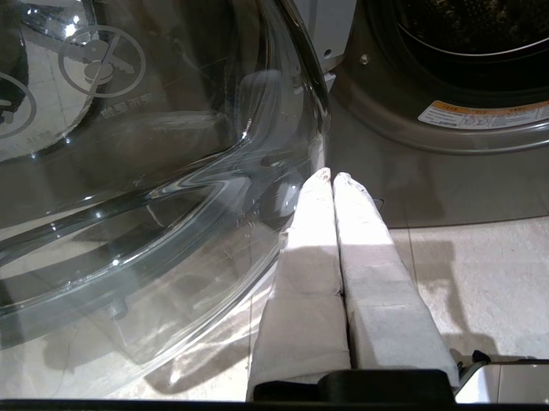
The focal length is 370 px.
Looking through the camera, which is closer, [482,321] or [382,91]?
[382,91]

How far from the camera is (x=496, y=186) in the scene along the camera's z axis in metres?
0.638

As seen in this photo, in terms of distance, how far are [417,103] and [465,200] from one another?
0.273 metres

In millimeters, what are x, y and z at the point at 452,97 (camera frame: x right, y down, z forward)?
(242, -147, 494)

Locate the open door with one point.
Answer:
(103,171)

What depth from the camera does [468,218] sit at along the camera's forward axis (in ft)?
2.456

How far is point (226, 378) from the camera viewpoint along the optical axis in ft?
2.198

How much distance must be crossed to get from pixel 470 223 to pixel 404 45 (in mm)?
506

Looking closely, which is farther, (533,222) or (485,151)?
(533,222)

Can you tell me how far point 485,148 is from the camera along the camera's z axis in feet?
1.761

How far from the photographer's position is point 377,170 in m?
0.586

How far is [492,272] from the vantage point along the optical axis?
0.738 m

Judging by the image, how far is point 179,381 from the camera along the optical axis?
0.672m

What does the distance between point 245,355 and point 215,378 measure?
0.064m

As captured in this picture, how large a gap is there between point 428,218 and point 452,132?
0.251m

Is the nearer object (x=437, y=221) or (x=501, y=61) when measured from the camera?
(x=501, y=61)

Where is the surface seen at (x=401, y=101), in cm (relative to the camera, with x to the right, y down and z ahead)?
(17.1, -14.1, 49.6)

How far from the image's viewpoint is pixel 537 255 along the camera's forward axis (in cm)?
75.1
